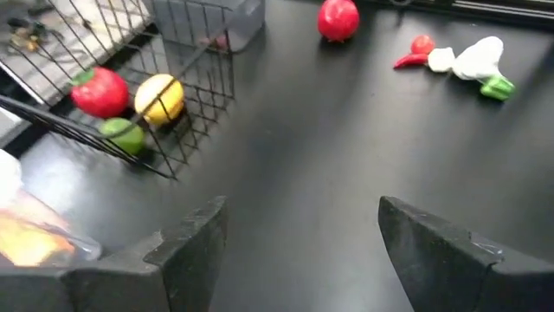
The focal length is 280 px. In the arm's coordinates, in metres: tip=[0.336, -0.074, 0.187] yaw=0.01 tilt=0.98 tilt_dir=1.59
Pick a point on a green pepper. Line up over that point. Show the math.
Green pepper: pixel (497, 89)
Spot straight below the gripper: (293, 298)
Error right in the image ≈ 0.285 m
Error up in the image ≈ 0.249 m
Image right, in the arm's axes = (cos(yaw), sin(yaw)) = (cos(0.01), sin(0.01)) = (1.000, 0.010)
Image up, in the arm's axes = (-sin(yaw), cos(yaw)) = (-0.010, 1.000)
Move = error right · image right + error up · image up = 0.285 · (1.000, 0.010) + 0.249 · (-0.010, 1.000) = (0.283, 0.252) m
Goal = tip + move = (0.336, -0.074) + (0.283, 0.252) = (0.619, 0.178) m
Length of the move = √(0.283² + 0.252²) = 0.379 m
Lined up before moving (within 0.02 m)? 0.379 ≥ 0.02, so no
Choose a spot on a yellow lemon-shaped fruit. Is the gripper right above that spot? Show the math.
Yellow lemon-shaped fruit: pixel (157, 115)
Spot straight below the gripper: (293, 298)
Error right in the image ≈ -0.174 m
Error up in the image ≈ 0.213 m
Image right, in the arm's axes = (cos(yaw), sin(yaw)) = (cos(0.01), sin(0.01)) = (1.000, 0.010)
Image up, in the arm's axes = (-sin(yaw), cos(yaw)) = (-0.010, 1.000)
Move = error right · image right + error up · image up = -0.174 · (1.000, 0.010) + 0.213 · (-0.010, 1.000) = (-0.176, 0.211) m
Goal = tip + move = (0.336, -0.074) + (-0.176, 0.211) = (0.160, 0.137) m
Length of the move = √((-0.176)² + 0.211²) = 0.275 m
Lined up (within 0.02 m)? 0.275 ≥ 0.02, so no
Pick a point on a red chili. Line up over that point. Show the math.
Red chili: pixel (412, 59)
Spot straight below the gripper: (293, 298)
Error right in the image ≈ 0.196 m
Error up in the image ≈ 0.333 m
Image right, in the arm's axes = (cos(yaw), sin(yaw)) = (cos(0.01), sin(0.01)) = (1.000, 0.010)
Image up, in the arm's axes = (-sin(yaw), cos(yaw)) = (-0.010, 1.000)
Move = error right · image right + error up · image up = 0.196 · (1.000, 0.010) + 0.333 · (-0.010, 1.000) = (0.193, 0.335) m
Goal = tip + move = (0.336, -0.074) + (0.193, 0.335) = (0.529, 0.261) m
Length of the move = √(0.193² + 0.335²) = 0.387 m
Lined up before moving (within 0.02 m)? 0.387 ≥ 0.02, so no
